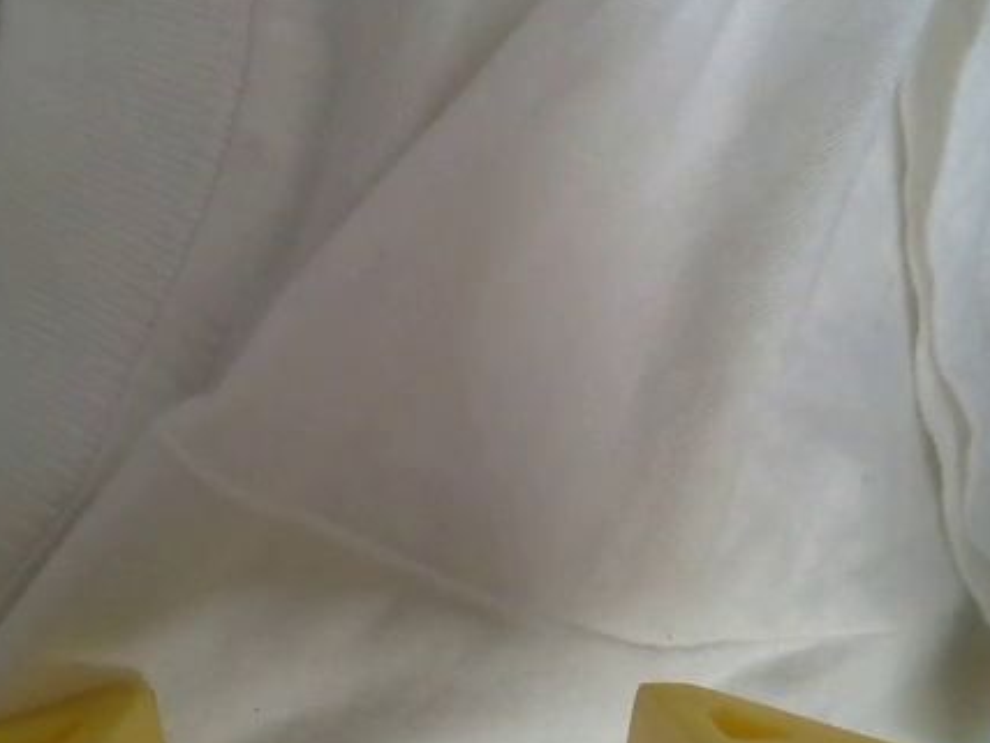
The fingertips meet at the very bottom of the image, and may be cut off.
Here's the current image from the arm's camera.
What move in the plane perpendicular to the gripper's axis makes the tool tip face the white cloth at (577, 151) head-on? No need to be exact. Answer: right: 1 inch, up: 2 inches
